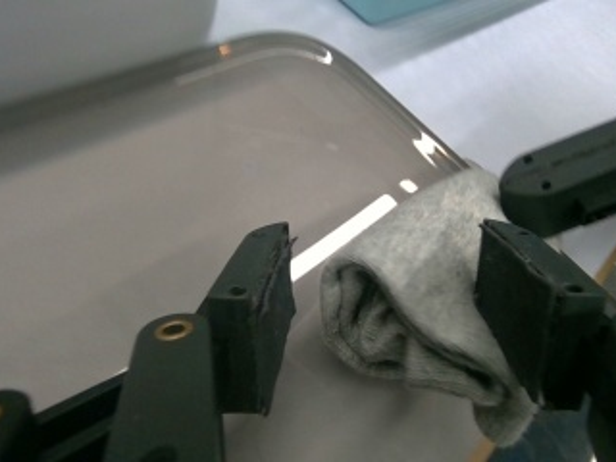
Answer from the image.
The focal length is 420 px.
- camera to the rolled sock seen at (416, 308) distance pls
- Roughly 0.088 m from the viewpoint.
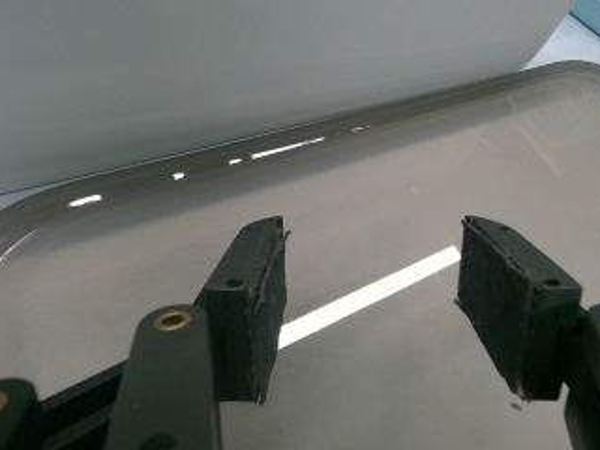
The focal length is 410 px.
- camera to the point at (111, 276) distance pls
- Roughly 0.124 m from the viewpoint.
